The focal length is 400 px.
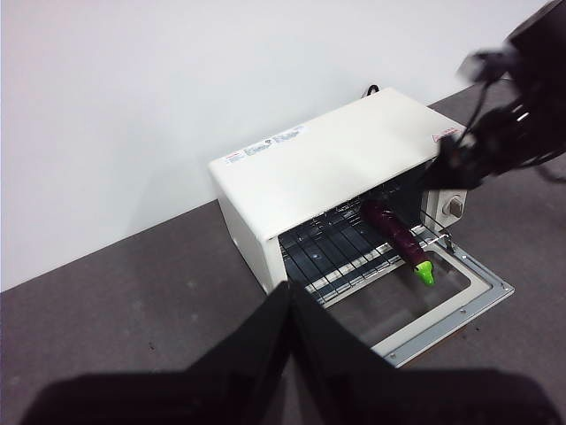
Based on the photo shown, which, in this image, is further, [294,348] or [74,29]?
[74,29]

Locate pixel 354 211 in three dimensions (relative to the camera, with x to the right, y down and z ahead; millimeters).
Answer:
(120, -4, 742)

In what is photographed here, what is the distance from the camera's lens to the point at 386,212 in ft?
2.08

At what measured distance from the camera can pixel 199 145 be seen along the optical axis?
813mm

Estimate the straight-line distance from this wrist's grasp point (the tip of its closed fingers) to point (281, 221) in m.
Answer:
0.39

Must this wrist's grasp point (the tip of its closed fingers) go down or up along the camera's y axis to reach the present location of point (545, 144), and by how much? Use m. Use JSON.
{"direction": "up", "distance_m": 0.093}

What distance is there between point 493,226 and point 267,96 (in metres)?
0.50

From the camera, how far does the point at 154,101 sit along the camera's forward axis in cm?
72.1

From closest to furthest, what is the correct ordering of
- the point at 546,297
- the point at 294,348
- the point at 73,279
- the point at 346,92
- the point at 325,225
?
the point at 294,348 < the point at 546,297 < the point at 325,225 < the point at 73,279 < the point at 346,92

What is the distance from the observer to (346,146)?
2.010ft

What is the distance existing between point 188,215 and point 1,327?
39.1cm

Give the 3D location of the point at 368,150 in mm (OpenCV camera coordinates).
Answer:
(117, -92, 596)

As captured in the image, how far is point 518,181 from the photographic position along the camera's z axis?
31.22 inches

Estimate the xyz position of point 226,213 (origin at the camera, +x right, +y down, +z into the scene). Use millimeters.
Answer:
(-105, 1, 671)

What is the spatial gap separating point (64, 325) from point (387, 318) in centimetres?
55.2

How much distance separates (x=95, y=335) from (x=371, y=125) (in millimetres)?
576

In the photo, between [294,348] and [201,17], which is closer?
[294,348]

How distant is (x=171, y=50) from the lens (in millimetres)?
687

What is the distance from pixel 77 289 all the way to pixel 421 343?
2.032ft

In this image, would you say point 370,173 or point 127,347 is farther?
point 127,347

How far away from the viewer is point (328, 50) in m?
0.83

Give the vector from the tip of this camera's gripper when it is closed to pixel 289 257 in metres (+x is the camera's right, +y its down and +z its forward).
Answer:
(-0.001, 0.045, 0.557)

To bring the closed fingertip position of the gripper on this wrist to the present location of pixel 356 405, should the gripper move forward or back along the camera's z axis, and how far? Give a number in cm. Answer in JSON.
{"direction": "back", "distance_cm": 7.2}

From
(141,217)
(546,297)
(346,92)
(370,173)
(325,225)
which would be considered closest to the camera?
(370,173)

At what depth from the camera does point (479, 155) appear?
425mm

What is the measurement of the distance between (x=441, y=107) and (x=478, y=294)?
2.002ft

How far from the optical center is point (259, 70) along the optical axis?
781 millimetres
